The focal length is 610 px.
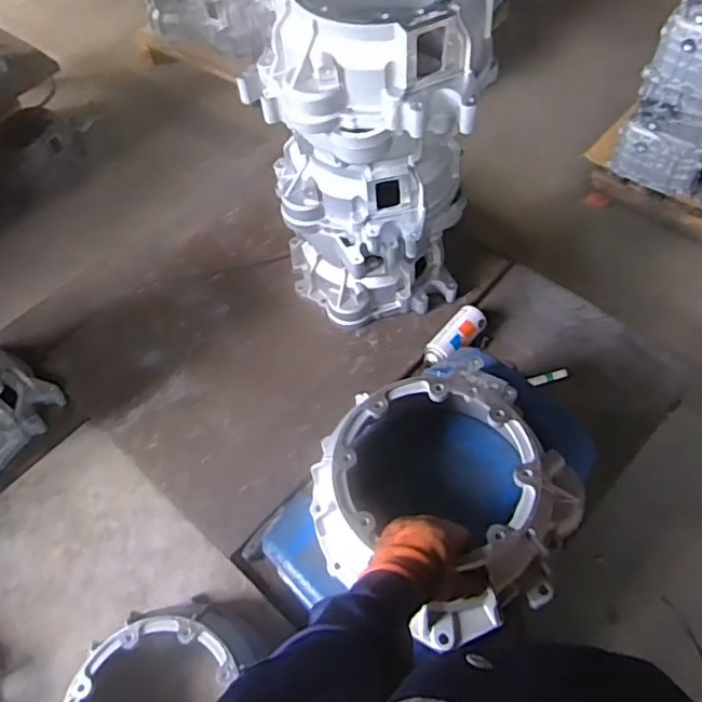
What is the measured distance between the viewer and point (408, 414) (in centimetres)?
88.0

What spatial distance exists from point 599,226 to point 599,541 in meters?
1.227

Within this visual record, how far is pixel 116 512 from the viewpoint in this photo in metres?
1.137

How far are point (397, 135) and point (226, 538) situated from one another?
28.60 inches

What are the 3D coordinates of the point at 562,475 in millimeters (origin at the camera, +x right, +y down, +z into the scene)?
(269, 159, 773)

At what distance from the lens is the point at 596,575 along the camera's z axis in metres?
1.402

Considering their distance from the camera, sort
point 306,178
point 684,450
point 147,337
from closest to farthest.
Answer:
1. point 306,178
2. point 147,337
3. point 684,450

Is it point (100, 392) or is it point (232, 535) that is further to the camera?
point (100, 392)

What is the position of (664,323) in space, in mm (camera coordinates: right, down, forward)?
(1035, -91, 2002)

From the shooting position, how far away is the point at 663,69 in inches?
71.62

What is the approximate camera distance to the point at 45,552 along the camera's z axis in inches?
42.27

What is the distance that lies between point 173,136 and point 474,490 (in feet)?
6.895

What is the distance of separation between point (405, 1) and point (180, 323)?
31.31 inches

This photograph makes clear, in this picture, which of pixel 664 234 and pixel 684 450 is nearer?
pixel 684 450

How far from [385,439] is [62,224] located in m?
1.703

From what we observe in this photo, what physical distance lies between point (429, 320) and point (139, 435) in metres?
0.638

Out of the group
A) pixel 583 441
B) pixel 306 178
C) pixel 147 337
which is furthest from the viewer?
pixel 147 337

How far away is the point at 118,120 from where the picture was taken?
2610 millimetres

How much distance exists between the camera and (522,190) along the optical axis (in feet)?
7.689

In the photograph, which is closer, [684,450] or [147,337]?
[147,337]

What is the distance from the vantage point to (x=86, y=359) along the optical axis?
1311 millimetres

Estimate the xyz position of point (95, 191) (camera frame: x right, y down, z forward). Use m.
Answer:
(-0.954, -0.595, 2.266)

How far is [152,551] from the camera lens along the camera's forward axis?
108.6 cm
